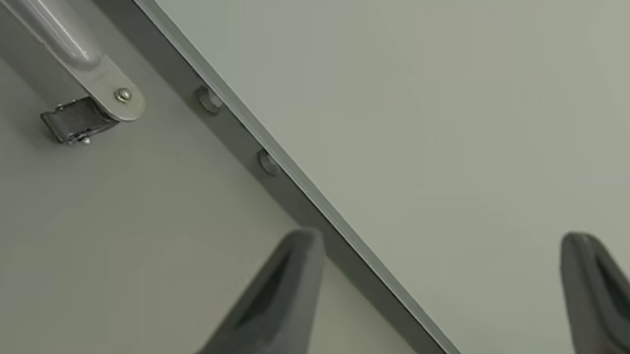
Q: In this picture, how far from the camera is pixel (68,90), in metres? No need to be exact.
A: 0.64
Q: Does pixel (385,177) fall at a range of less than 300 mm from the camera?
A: no
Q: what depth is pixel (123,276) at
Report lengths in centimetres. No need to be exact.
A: 60
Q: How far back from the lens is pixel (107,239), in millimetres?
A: 602
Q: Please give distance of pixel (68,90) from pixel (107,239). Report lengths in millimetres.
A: 156
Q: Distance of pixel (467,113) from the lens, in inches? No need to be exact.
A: 24
